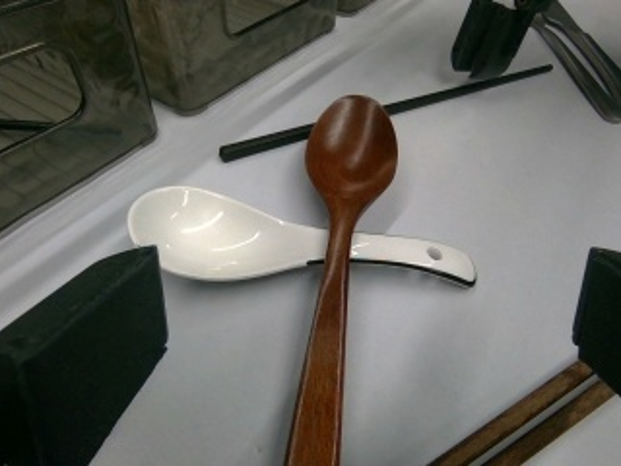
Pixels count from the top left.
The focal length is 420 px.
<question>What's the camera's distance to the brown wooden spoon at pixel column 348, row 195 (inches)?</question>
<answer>6.7 in from the camera.</answer>
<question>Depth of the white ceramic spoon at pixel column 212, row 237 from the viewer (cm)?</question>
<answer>It's roughly 16.4 cm from the lens.</answer>
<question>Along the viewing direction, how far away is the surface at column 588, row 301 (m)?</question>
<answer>0.078 m.</answer>
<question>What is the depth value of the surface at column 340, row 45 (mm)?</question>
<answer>Its depth is about 294 mm.</answer>
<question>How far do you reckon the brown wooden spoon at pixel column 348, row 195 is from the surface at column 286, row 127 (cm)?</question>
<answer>~7.9 cm</answer>
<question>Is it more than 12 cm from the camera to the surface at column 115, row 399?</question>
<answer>No.</answer>
